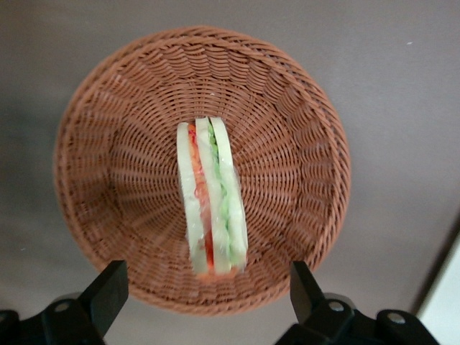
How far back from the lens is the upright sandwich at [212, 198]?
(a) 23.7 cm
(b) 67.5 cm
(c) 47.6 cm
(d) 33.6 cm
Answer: a
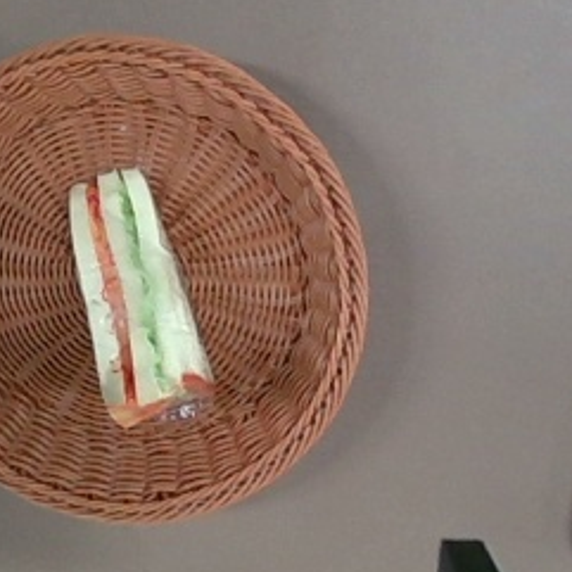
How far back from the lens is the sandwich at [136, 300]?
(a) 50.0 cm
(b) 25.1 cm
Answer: a
